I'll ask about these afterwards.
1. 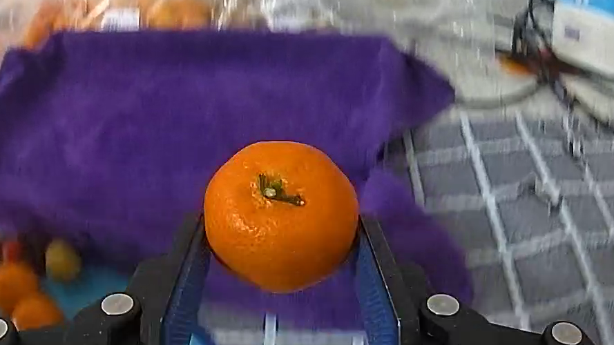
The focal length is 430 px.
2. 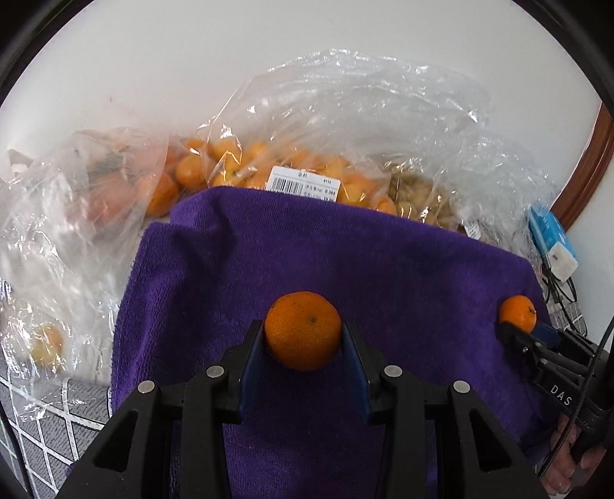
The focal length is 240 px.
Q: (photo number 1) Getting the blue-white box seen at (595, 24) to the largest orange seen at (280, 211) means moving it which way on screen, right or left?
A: left
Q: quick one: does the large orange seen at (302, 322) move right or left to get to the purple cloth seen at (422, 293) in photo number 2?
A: right
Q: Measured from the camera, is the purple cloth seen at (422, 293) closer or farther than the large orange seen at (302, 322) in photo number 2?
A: farther
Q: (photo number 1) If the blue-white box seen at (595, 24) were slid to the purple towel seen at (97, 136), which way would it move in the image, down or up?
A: down
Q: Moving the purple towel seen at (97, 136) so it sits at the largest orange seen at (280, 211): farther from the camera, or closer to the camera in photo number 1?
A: closer
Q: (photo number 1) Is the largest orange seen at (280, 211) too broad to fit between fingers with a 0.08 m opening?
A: Nope
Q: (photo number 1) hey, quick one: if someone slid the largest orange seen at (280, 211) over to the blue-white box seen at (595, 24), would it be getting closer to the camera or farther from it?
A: farther
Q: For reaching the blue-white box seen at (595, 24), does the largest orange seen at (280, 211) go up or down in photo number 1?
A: up
